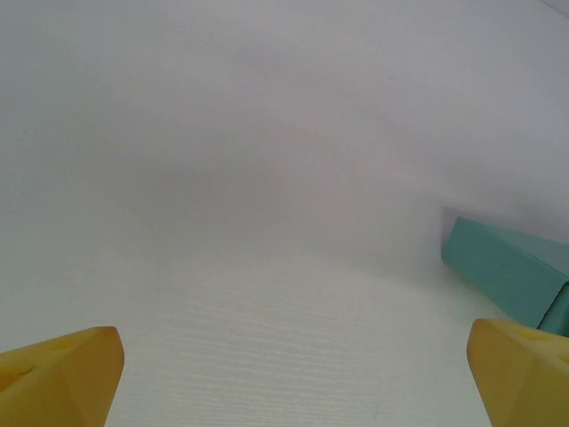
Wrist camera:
hand lateral shift for the paper box at column 503, row 269 - 14.5cm right.
forward distance from the jaw tips along the gripper's pointing direction to the paper box at column 503, row 269 - 12.6cm.
